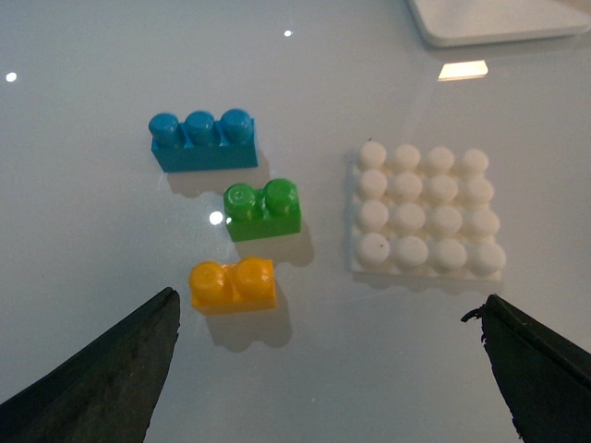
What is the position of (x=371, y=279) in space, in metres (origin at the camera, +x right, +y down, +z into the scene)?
(0.067, 0.045, 0.320)

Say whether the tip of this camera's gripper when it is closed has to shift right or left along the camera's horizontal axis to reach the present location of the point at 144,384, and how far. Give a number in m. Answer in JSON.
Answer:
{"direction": "left", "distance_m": 0.042}

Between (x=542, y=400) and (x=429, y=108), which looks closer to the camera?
(x=542, y=400)

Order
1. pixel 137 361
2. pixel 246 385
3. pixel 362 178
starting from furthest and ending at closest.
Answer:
pixel 362 178
pixel 246 385
pixel 137 361

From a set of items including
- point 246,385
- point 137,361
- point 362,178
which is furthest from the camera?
point 362,178

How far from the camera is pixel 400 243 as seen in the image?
1.007 feet

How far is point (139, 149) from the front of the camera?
380mm

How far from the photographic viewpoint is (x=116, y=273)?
1.055 ft

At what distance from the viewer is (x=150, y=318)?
83 millimetres

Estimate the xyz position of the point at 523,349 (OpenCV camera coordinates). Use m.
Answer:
(0.051, 0.028, 0.082)

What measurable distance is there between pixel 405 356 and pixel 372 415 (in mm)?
52

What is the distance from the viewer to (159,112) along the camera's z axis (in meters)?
0.40

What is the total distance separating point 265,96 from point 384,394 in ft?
1.05

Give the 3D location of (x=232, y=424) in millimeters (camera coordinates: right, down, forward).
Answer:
(-46, 147, 272)

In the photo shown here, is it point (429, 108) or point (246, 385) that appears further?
point (429, 108)

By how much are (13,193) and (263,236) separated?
254 millimetres

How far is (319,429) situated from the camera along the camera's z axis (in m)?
0.27

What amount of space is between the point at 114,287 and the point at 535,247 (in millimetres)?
376

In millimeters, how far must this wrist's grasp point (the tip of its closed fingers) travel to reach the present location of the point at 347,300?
217

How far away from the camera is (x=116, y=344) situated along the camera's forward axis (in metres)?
0.07

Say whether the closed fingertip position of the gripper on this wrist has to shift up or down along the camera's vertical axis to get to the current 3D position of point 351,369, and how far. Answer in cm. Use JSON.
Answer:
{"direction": "down", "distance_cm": 9.1}

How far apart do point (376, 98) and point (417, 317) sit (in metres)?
0.24

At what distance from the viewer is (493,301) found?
0.311ft

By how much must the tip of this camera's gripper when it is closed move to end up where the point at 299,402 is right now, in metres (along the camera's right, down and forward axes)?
(-0.005, 0.112, 0.177)

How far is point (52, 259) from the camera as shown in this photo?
1.076 feet

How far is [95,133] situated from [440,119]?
37.1 centimetres

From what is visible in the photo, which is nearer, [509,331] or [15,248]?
[509,331]
